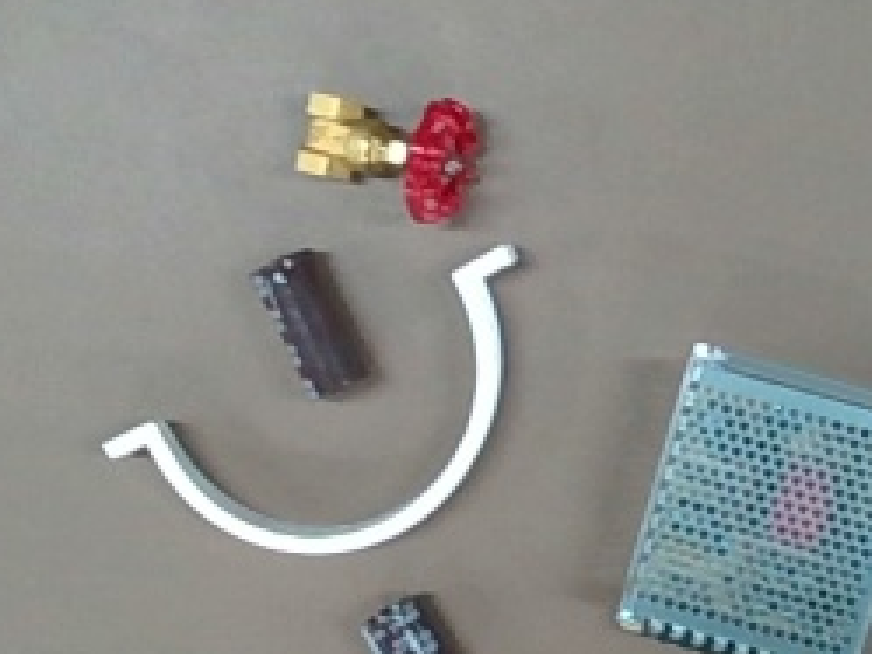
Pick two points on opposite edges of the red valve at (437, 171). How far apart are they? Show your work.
Actual size ≈ 4.9 cm
Edge pixels: (423, 222), (456, 104)
Size in pixels = √((456 - 423)² + (222 - 104)²) = 123 px
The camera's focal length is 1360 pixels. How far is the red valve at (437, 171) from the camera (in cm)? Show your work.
Distance = focal length × actual size / size in pixels = 1360 × 4.9 / 123 = 54.2 cm
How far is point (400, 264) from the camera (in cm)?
59.5
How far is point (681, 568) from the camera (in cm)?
58.2
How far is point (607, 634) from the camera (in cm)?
61.1
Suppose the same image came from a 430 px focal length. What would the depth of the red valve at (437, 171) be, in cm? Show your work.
Distance = focal length × actual size / size in pixels = 430 × 4.9 / 123 = 17.1 cm
